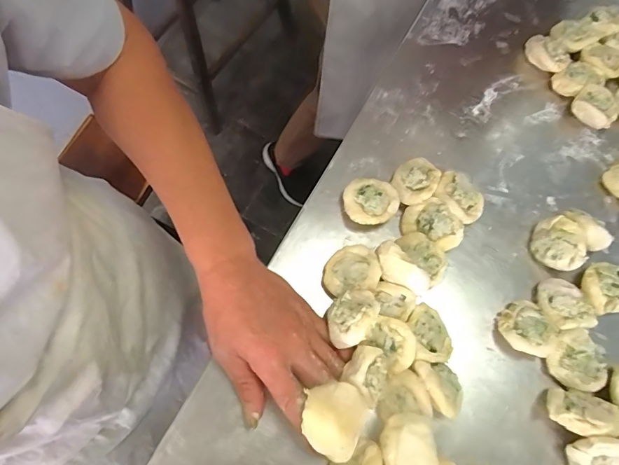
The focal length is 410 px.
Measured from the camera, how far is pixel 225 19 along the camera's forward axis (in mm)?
1626

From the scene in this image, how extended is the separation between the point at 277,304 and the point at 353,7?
66.6cm

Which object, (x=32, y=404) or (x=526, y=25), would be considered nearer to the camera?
(x=32, y=404)

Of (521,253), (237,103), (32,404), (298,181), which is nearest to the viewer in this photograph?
(32,404)

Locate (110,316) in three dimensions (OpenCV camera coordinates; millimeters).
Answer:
(-195, 83, 400)

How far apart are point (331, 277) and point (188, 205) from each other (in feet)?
0.493

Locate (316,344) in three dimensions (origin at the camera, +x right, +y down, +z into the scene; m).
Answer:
(0.006, 0.098, 0.356)

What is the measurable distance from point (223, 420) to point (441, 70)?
0.480 meters

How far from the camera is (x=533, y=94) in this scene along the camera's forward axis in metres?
0.514

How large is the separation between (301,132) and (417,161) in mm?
774

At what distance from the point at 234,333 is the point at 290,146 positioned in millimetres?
969

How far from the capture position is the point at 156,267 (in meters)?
0.488

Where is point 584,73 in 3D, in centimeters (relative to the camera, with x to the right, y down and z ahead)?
(33.4, -19.3, 49.4)

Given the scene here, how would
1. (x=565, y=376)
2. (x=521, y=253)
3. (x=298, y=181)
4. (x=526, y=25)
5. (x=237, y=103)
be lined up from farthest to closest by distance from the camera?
(x=237, y=103) > (x=298, y=181) > (x=526, y=25) > (x=521, y=253) > (x=565, y=376)

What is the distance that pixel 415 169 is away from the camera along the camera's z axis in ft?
1.416

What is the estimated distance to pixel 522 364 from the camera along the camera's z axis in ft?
1.282

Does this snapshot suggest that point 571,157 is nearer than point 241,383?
No

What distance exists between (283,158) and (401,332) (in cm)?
99.2

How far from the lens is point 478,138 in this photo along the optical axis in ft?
1.594

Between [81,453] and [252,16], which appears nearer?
[81,453]

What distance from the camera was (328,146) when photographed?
1.154 meters

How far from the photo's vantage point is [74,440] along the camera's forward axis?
43.1cm

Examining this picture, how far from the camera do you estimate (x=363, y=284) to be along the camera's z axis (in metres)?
0.383
